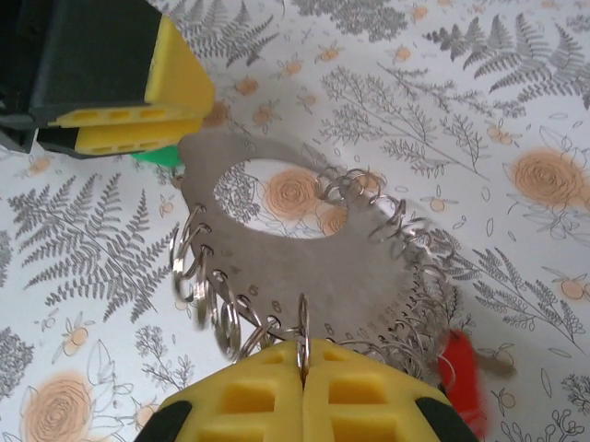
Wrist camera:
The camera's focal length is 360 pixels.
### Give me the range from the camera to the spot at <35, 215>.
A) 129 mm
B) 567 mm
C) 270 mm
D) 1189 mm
C

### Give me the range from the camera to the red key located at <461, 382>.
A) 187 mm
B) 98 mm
A

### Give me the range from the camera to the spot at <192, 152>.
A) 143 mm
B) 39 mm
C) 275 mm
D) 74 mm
C

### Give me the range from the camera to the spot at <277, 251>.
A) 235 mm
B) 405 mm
A

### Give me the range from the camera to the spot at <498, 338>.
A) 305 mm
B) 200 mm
B

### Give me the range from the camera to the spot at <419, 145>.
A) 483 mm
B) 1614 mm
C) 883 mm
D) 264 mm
D

